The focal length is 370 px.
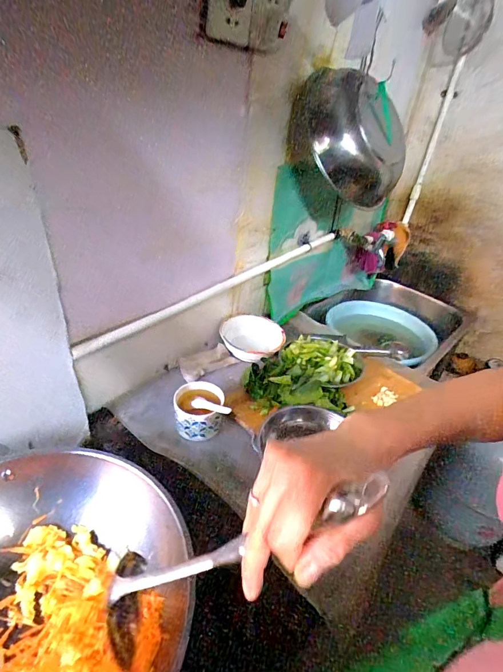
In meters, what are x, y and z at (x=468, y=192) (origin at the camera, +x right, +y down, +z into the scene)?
(0.679, -0.447, 1.167)

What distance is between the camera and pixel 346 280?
1307mm

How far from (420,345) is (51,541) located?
1.18 meters

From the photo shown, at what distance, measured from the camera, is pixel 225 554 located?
0.962 feet

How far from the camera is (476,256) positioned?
1250 mm

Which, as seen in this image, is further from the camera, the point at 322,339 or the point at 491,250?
the point at 491,250

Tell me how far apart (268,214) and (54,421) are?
0.67 m

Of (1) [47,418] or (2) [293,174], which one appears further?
(2) [293,174]

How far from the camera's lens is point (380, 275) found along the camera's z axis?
1353mm

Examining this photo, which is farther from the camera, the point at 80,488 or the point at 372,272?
the point at 372,272

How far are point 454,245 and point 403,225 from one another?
18.4 centimetres

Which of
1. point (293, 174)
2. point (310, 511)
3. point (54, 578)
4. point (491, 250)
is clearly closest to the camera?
point (310, 511)

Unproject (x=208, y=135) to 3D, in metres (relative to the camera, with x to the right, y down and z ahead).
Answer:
(-0.077, -0.358, 0.669)

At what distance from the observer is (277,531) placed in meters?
0.24

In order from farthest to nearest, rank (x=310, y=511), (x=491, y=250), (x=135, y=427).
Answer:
(x=491, y=250) > (x=135, y=427) > (x=310, y=511)

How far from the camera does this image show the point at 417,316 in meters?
1.31

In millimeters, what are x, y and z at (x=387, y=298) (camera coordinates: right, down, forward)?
(490, -134, 1341)

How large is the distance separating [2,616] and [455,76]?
1.56m

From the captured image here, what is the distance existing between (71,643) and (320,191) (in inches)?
36.84

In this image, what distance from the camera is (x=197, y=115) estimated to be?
2.036 ft

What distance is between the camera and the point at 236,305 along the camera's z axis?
1.02 m

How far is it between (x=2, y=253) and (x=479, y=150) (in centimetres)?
119.0

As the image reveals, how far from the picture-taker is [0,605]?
431mm
